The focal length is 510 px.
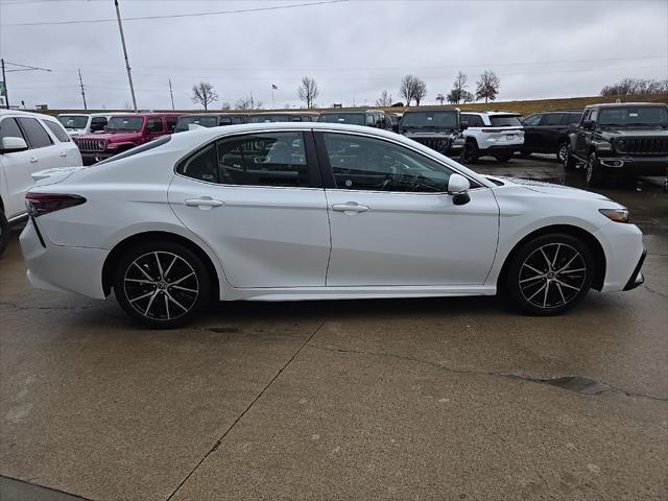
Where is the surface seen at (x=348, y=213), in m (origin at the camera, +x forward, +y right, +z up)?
(3.96, 0.11, 0.29)

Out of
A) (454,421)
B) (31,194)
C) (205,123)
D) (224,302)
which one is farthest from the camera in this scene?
(205,123)

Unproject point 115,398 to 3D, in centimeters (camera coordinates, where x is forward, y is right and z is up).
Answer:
(317, -136, -92)

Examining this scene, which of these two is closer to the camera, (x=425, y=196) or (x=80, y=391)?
(x=80, y=391)

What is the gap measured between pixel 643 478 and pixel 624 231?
239cm

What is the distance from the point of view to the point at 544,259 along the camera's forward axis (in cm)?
421

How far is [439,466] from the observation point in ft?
8.20

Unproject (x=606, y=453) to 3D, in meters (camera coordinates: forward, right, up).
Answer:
(2.58, 1.38, -1.03)

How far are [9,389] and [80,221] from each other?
1283 millimetres

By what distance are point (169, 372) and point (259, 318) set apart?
1.04 m

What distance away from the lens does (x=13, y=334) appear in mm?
4172

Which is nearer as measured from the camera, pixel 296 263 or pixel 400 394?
pixel 400 394

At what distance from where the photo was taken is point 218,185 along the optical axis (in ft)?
13.1

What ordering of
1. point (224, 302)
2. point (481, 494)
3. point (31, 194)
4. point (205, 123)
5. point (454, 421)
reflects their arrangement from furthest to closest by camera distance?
point (205, 123) > point (224, 302) > point (31, 194) > point (454, 421) > point (481, 494)

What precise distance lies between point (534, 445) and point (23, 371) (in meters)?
3.34

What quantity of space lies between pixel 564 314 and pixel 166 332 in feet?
10.9

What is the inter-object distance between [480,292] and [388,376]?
4.25ft

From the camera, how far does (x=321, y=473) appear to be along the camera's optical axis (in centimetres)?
247

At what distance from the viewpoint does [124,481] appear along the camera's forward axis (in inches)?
96.2

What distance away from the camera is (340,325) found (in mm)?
4191

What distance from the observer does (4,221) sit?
672 centimetres

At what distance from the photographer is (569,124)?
701 inches

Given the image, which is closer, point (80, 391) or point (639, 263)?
point (80, 391)
